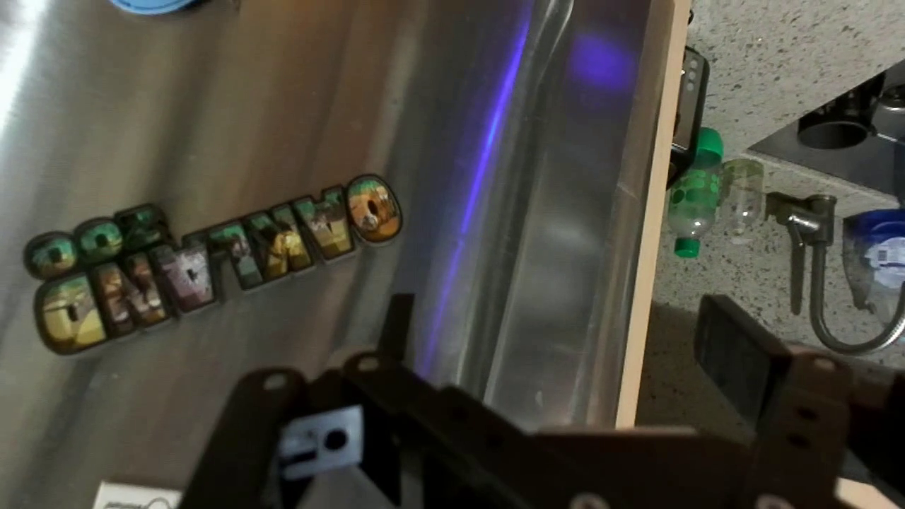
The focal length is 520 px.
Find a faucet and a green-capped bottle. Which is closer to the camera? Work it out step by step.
Faucet: pixel (806, 214), depth ≈ 120.2 cm
Green-capped bottle: pixel (696, 189), depth ≈ 101.9 cm
Compare the depths: 101.9 < 120.2
Closer: green-capped bottle
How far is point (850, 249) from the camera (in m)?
1.240
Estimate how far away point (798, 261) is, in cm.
122.6
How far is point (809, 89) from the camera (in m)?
0.880
